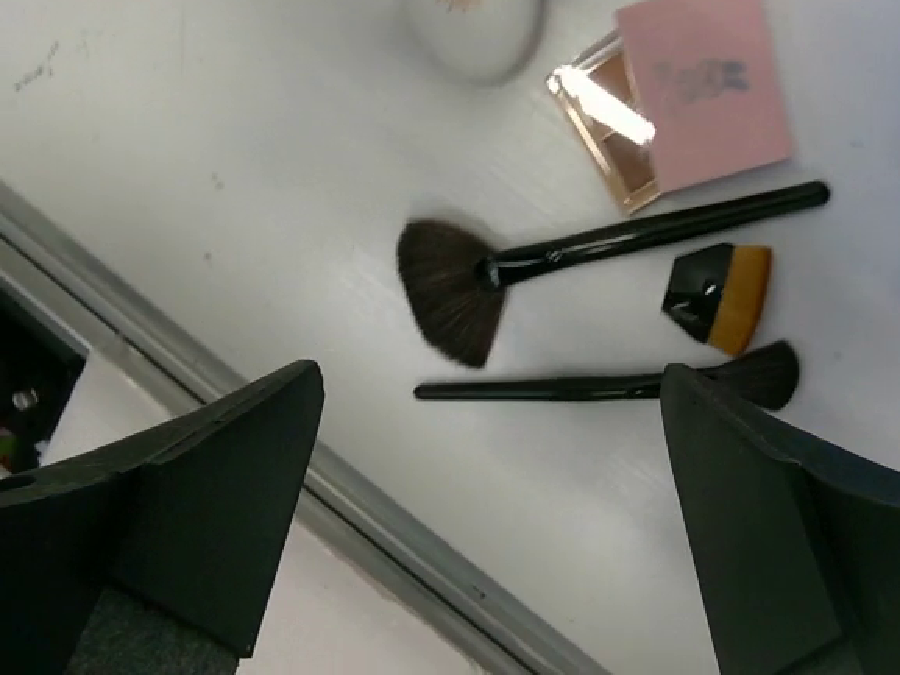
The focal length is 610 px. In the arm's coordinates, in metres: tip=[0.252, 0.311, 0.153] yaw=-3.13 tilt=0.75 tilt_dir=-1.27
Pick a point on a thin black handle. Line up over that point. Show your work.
Thin black handle: at (524, 262)
Going straight down, the gripper lands at: (579, 294)
Offset right in the picture ≈ -0.023 m
Offset up in the picture ≈ 0.014 m
Picture right, in the arm's axes = (cos(yaw), sin(yaw)) = (cos(-3.13), sin(-3.13)) = (-1.000, -0.012)
Picture up, in the arm's axes = (-sin(yaw), cos(yaw)) = (0.012, -1.000)
Move = offset right · picture right + offset up · picture up = -0.023 · (-1.000, -0.012) + 0.014 · (0.012, -1.000) = (0.023, -0.014) m
Target = tip + move = (0.252, 0.311) + (0.023, -0.014) = (0.275, 0.297) m
Distance to move = √(0.023² + (-0.014)²) = 0.027 m
Lined up before moving (within 0.02 m)? 0.027 ≥ 0.02, so no
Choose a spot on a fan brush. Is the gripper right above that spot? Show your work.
Fan brush: at (456, 278)
Going straight down, the gripper lands at: (579, 294)
Offset right in the picture ≈ -0.055 m
Offset up in the picture ≈ 0.007 m
Picture right, in the arm's axes = (cos(yaw), sin(yaw)) = (cos(-3.13), sin(-3.13)) = (-1.000, -0.012)
Picture up, in the arm's axes = (-sin(yaw), cos(yaw)) = (0.012, -1.000)
Move = offset right · picture right + offset up · picture up = -0.055 · (-1.000, -0.012) + 0.007 · (0.012, -1.000) = (0.055, -0.006) m
Target = tip + move = (0.252, 0.311) + (0.055, -0.006) = (0.307, 0.305) m
Distance to move = √(0.055² + (-0.006)²) = 0.055 m
Lined up (within 0.02 m)? 0.055 ≥ 0.02, so no
